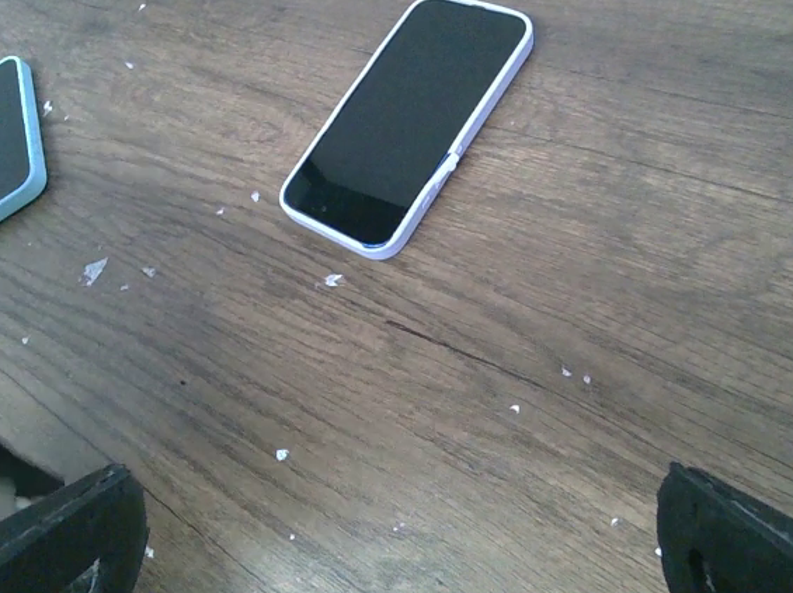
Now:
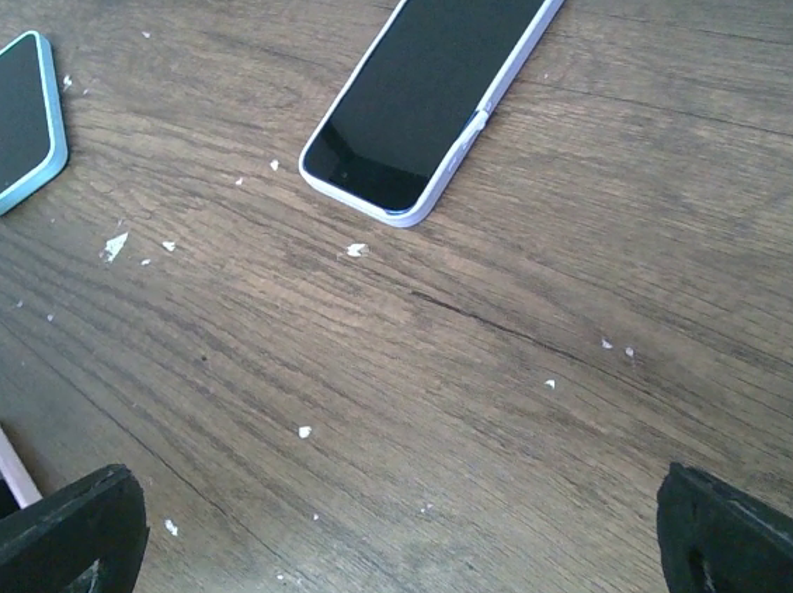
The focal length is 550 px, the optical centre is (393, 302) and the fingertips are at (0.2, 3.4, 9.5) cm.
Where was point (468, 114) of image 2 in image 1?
[440, 155]
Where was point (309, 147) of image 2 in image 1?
[290, 181]
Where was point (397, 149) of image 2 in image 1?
[374, 185]
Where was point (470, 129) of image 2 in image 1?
[443, 170]
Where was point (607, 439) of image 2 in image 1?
[566, 460]
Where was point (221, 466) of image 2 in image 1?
[199, 488]
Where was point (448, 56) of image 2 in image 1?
[422, 101]
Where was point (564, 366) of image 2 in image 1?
[528, 392]
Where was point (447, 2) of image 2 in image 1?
[422, 51]
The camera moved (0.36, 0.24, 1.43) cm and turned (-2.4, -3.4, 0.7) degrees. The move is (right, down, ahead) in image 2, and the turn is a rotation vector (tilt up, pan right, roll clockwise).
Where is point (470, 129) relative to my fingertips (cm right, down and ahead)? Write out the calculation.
Same point in image 1: (443, 170)
Lens distortion: small
Corrected for the turn = (443, 170) rotated by (2.4, 3.4, -0.7) degrees = (475, 144)
Disparity in y = 144 − 129 = 15 px
Pixels from centre = 144 − 302 = -158 px
Depth = (focal length × move down − pixels from centre × move ahead) / disparity = (550 × 0.24 − (-158) × 1.43) / 15 = (132 − (-225.94)) / 15 = 357.94 / 15 = 23.9 cm
Right of the camera = (x − centre x) × depth / focal length = (470 − 393) × 23.9 / 550 = 3.3 cm
Down from the camera = (y − centre y) × depth / focal length = (129 − 302) × 23.9 / 550 = -7.5 cm
Offset = (right, down, depth) − fingertips = (3.3, -7.5, 23.9) − (0.2, 3.4, 9.5) = (3.1, -10.9, 14.4) cm
Between the fingers? no
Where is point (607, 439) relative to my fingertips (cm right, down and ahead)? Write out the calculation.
Same point in image 1: (566, 460)
Lens distortion: small
Corrected for the turn = (566, 460) rotated by (2.4, 3.4, -0.7) degrees = (602, 436)
Disparity in x = 602 − 607 = -5 px, too small to triangulate
Depth by eye ≈ 19.2 cm
Right of the camera = (x − centre x) × depth / focal length = (607 − 393) × 19.2 / 550 = 7.5 cm
Down from the camera = (y − centre y) × depth / focal length = (439 − 302) × 19.2 / 550 = 4.8 cm
Offset = (right, down, depth) − fingertips = (7.5, 4.8, 19.2) − (0.2, 3.4, 9.5) = (7.3, 1.4, 9.7) cm
Between the fingers? no
